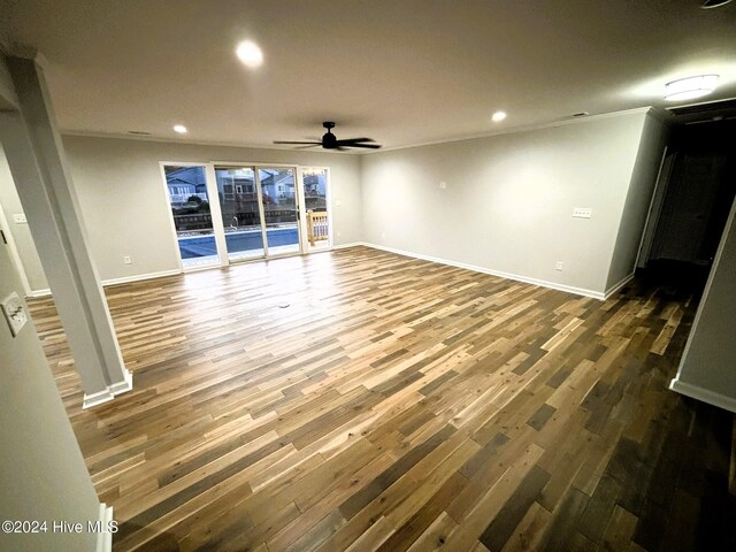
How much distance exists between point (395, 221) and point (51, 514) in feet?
22.4

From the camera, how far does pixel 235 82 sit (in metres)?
2.41

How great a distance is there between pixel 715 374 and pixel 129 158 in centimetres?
791

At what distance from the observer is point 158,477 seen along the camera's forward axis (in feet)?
5.55

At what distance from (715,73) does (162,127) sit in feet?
20.0

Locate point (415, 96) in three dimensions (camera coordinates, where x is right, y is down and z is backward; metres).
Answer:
(0.48, -1.81, -2.84)

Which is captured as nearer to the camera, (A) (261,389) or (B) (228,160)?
(A) (261,389)

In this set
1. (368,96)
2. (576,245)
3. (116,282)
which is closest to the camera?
(368,96)

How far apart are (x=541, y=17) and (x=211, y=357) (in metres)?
3.65

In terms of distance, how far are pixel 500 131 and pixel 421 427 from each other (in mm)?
4792

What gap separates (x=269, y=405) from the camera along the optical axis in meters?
2.25

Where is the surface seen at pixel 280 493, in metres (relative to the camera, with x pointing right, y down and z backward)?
(-0.50, 1.23, -1.59)

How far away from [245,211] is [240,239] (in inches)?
39.7

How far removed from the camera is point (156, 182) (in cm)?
526

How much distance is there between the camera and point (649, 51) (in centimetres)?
191

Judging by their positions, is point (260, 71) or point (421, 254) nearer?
point (260, 71)

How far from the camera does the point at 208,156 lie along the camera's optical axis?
5.66 m

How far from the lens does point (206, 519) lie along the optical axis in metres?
1.47

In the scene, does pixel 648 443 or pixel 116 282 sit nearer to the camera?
pixel 648 443

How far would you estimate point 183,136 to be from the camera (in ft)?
16.0

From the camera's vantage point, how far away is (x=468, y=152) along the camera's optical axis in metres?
5.35

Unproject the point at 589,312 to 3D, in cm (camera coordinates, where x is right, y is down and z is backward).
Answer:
(295, 48, -376)

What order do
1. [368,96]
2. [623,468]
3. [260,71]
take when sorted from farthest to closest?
[368,96] → [260,71] → [623,468]
